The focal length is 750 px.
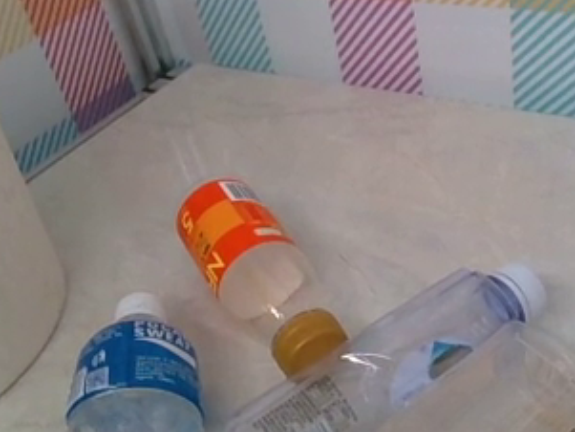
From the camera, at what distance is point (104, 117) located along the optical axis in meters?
0.853

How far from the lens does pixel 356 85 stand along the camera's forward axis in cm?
71.5

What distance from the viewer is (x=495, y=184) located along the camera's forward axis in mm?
527

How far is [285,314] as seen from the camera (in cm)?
47.0

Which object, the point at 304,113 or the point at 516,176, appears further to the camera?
the point at 304,113

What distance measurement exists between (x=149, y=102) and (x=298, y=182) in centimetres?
24.6

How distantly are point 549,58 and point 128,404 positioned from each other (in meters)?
0.409

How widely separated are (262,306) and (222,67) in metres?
0.394

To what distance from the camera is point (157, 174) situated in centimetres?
64.7

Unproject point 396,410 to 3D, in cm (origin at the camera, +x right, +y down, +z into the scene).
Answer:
(5.0, 8.8, 33.8)

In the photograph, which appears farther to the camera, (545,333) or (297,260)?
(297,260)

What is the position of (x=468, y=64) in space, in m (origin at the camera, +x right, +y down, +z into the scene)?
(0.154, -0.128, 0.625)

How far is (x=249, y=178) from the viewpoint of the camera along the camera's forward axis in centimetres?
60.9

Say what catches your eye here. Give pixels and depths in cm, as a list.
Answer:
- plastic bottles [373, 392]: 34.7 cm

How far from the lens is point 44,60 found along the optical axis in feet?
2.560

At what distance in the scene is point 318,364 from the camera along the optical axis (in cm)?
36.3

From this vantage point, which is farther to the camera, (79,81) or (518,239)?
(79,81)

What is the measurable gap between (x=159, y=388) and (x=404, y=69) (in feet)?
1.320
